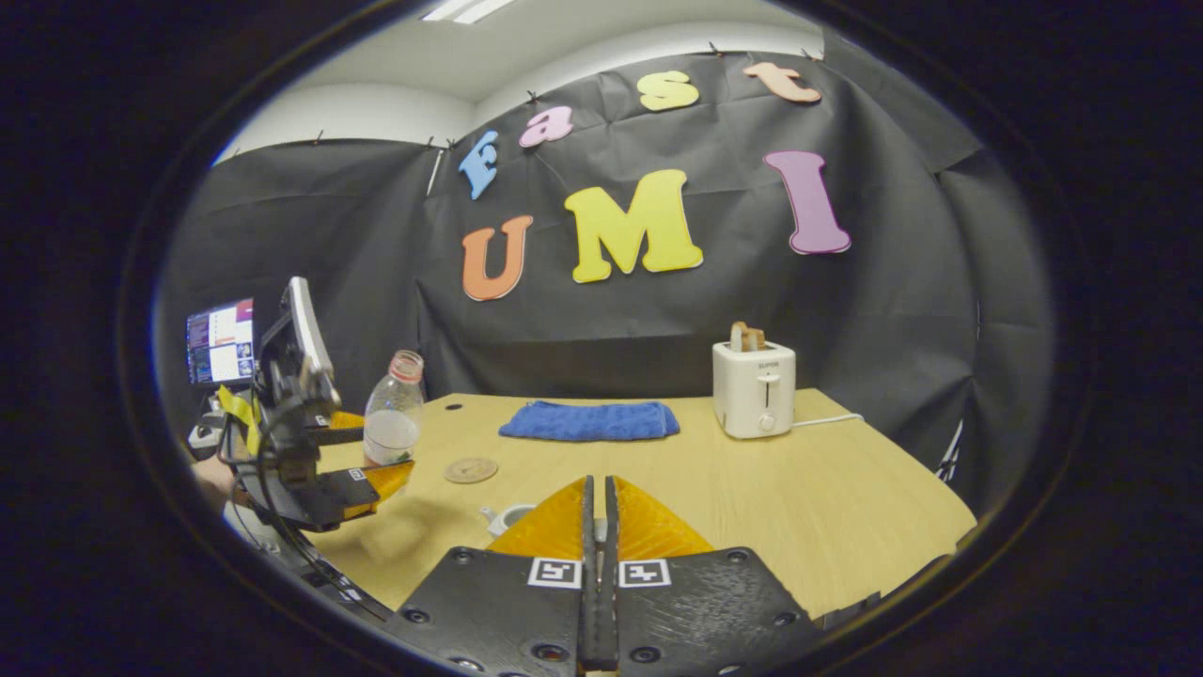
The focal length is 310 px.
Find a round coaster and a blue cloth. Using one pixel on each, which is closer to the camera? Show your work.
Round coaster: at (472, 469), depth ~ 45.5 cm
Blue cloth: at (590, 420), depth ~ 62.3 cm
Comparison: 45.5 < 62.3
Answer: round coaster
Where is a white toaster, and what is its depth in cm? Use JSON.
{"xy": [760, 388], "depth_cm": 45.8}
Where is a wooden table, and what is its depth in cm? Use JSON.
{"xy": [826, 508], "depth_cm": 24.9}
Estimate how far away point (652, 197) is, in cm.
72.0
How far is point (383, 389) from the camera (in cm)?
24.1
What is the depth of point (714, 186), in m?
0.631
